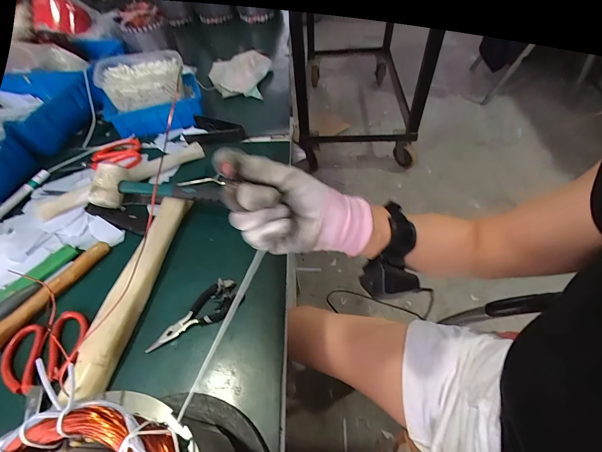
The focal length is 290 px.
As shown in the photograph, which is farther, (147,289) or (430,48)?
(430,48)

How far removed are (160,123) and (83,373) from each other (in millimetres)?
476

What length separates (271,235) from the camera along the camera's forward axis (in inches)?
9.63

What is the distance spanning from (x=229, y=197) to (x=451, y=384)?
1.432 feet

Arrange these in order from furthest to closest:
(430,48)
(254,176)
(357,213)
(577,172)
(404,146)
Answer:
(577,172), (404,146), (430,48), (357,213), (254,176)

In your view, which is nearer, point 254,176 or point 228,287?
point 254,176

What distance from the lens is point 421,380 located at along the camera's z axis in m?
0.454

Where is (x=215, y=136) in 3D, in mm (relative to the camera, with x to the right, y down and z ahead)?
(-171, -180, 582)

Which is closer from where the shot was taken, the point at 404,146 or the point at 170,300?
the point at 170,300

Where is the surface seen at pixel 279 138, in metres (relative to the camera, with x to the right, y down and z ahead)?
(-0.045, -0.183, 0.608)

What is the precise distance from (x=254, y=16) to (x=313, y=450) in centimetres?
131.3

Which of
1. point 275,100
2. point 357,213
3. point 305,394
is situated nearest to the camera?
point 357,213

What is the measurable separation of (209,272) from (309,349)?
242 mm

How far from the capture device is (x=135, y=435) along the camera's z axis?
0.164m

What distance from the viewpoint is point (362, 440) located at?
87.8 centimetres

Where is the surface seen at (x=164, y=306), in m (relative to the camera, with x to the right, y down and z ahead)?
(-0.192, 0.114, 0.409)

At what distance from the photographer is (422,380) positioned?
1.487ft

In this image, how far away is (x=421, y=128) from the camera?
1.627m

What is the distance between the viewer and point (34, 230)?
475 mm

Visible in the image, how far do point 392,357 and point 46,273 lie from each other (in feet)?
1.837

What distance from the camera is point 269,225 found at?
24.4 cm

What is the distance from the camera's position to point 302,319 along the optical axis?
56.0 cm

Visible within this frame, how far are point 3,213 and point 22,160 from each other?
0.114m
